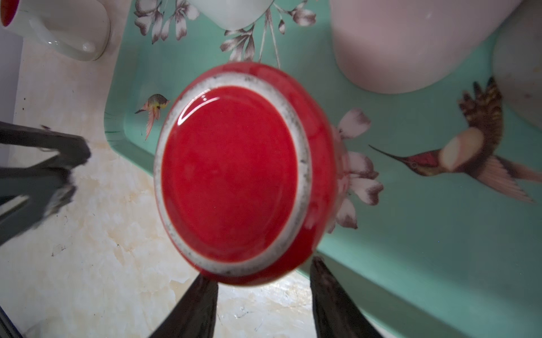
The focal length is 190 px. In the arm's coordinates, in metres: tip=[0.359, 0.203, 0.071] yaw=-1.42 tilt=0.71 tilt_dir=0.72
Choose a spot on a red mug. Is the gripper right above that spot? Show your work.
Red mug: pixel (251, 160)
Where the gripper would land: (265, 270)
Gap right in the picture: about 0.007 m (measured parallel to the ground, though from here the point appears left of the landing spot)
Gap up in the picture: about 0.048 m
Picture right, in the arm's axes = (cos(yaw), sin(yaw)) = (cos(-1.42), sin(-1.42)) = (0.150, -0.989)
Picture up, in the arm's axes = (-sin(yaw), cos(yaw)) = (0.989, 0.150)
Move = gap right * picture right + gap up * picture up = 0.007 * (0.150, -0.989) + 0.048 * (0.989, 0.150) = (0.049, 0.000) m
Target = tip + move = (0.359, 0.203) + (0.049, 0.000) = (0.408, 0.203) m
Length of the move = sqrt(0.049^2 + 0.000^2) = 0.049 m
Lined up (within 0.02 m)? 0.049 >= 0.02, so no
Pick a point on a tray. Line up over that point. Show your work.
Tray: pixel (437, 263)
Where the gripper would land: (265, 270)
Gap right in the picture: about 0.085 m
Gap up in the picture: about -0.002 m
Picture right, in the arm's axes = (cos(yaw), sin(yaw)) = (cos(-1.42), sin(-1.42)) = (0.150, -0.989)
Picture up, in the arm's axes = (-sin(yaw), cos(yaw)) = (0.989, 0.150)
Move = gap right * picture right + gap up * picture up = 0.085 * (0.150, -0.989) + (-0.002) * (0.989, 0.150) = (0.011, -0.084) m
Target = tip + move = (0.359, 0.203) + (0.011, -0.084) = (0.370, 0.119) m
Length of the move = sqrt(0.011^2 + (-0.084)^2) = 0.085 m
Lined up to begin with (within 0.02 m)? 0.085 >= 0.02, so no
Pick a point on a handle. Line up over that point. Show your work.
Handle: pixel (83, 55)
Where the gripper would land: (265, 270)
Gap right in the picture: about -0.278 m
Gap up in the picture: about 0.201 m
Picture right, in the arm's axes = (cos(yaw), sin(yaw)) = (cos(-1.42), sin(-1.42)) = (0.150, -0.989)
Picture up, in the arm's axes = (-sin(yaw), cos(yaw)) = (0.989, 0.150)
Move = gap right * picture right + gap up * picture up = -0.278 * (0.150, -0.989) + 0.201 * (0.989, 0.150) = (0.157, 0.305) m
Target = tip + move = (0.359, 0.203) + (0.157, 0.305) = (0.516, 0.508) m
Length of the move = sqrt(0.157^2 + 0.305^2) = 0.343 m
Lined up to begin with (within 0.02 m)? 0.343 >= 0.02, so no
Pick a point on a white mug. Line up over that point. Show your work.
White mug: pixel (68, 25)
Where the gripper would land: (265, 270)
Gap right in the picture: about -0.273 m
Gap up in the picture: about 0.226 m
Picture right, in the arm's axes = (cos(yaw), sin(yaw)) = (cos(-1.42), sin(-1.42)) = (0.150, -0.989)
Picture up, in the arm's axes = (-sin(yaw), cos(yaw)) = (0.989, 0.150)
Move = gap right * picture right + gap up * picture up = -0.273 * (0.150, -0.989) + 0.226 * (0.989, 0.150) = (0.183, 0.304) m
Target = tip + move = (0.359, 0.203) + (0.183, 0.304) = (0.542, 0.507) m
Length of the move = sqrt(0.183^2 + 0.304^2) = 0.355 m
Lined up to begin with (within 0.02 m)? 0.355 >= 0.02, so no
